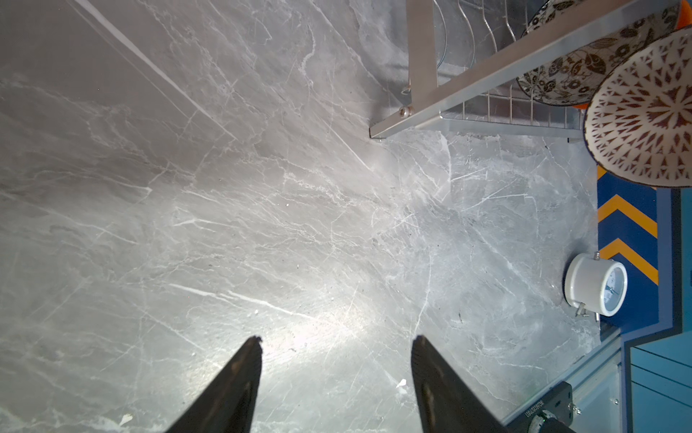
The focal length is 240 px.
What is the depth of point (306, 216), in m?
0.221
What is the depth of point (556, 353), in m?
0.403
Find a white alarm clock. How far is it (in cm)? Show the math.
Position in the image: (597, 277)
Edges: (590, 310), (601, 259)
Size in pixels = √((601 − 590)² + (310 − 259)²) = 52 px
Real size ≈ 7.8 cm
Distance = focal length × real size ÷ size in pixels = 240 × 7.8 ÷ 52 = 36.0 cm
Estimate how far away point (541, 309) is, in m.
0.382
